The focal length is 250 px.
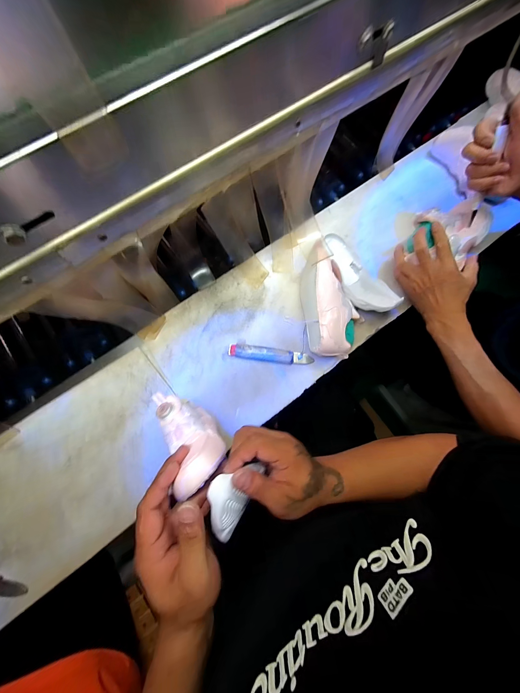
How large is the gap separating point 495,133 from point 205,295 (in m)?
0.544

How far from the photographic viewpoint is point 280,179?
1.315 feet

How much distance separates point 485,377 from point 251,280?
44.8 cm

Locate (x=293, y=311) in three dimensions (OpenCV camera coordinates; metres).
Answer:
(0.069, -0.073, 0.511)

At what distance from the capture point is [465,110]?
0.699 meters

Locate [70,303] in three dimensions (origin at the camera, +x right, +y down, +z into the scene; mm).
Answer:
(-272, -61, 353)

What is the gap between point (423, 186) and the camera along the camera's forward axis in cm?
59.7

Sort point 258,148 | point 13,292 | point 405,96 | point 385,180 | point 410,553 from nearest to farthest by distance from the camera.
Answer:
point 410,553 → point 13,292 → point 258,148 → point 405,96 → point 385,180

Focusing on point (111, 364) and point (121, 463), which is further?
point (111, 364)

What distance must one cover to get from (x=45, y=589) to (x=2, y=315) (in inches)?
17.73

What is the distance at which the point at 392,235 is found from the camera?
1.846 feet

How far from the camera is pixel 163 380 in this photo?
1.581 feet

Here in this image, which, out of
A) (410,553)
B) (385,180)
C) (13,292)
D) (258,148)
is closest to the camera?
(410,553)

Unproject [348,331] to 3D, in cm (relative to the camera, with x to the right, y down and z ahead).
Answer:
(16.9, -2.8, 46.7)

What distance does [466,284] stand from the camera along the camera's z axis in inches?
17.16

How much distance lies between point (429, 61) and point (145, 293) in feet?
2.057

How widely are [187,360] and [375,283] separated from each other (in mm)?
417

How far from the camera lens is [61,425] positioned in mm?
463

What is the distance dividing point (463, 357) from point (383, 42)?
467 mm

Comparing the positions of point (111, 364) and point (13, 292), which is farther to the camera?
point (111, 364)

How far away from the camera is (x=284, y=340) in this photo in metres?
0.501

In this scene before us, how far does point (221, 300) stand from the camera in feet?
1.710

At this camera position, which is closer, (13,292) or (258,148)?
(13,292)
